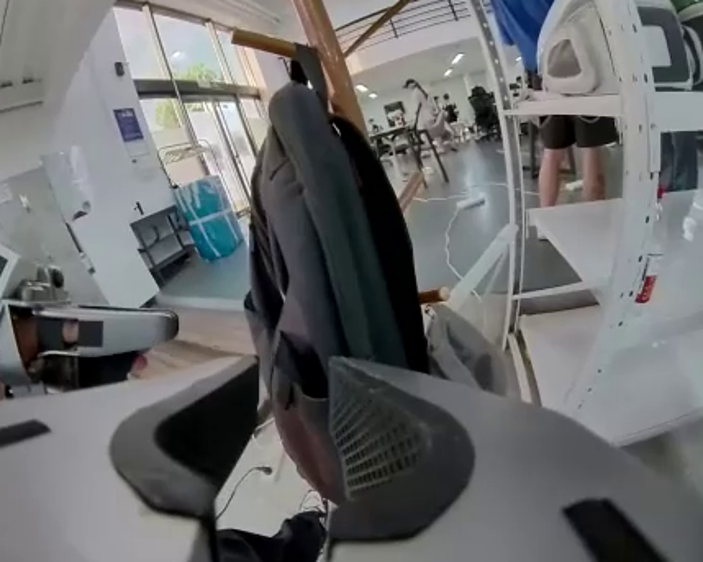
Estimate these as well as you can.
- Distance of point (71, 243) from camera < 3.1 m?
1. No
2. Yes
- 2. Yes
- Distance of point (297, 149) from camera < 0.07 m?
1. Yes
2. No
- 2. No
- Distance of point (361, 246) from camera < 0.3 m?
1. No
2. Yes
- 2. Yes
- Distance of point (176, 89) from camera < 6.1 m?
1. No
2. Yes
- 2. Yes
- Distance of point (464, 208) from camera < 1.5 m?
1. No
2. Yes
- 1. No
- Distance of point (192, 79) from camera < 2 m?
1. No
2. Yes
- 1. No
